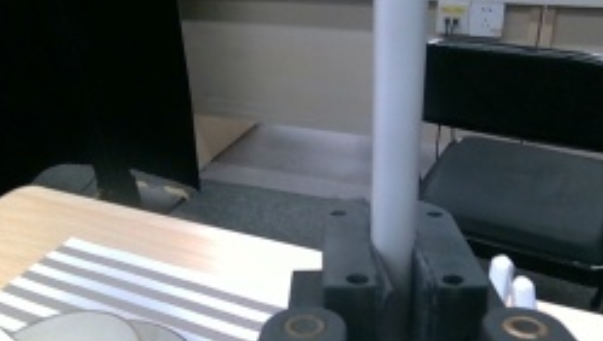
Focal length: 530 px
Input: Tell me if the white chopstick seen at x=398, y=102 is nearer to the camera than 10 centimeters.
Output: Yep
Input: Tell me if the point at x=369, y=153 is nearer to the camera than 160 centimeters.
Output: Nope
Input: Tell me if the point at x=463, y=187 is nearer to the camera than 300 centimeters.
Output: Yep
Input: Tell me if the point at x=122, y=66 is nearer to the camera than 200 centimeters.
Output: Yep
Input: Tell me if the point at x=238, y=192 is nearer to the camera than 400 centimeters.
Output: Yep
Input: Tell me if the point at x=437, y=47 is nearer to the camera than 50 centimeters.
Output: Nope
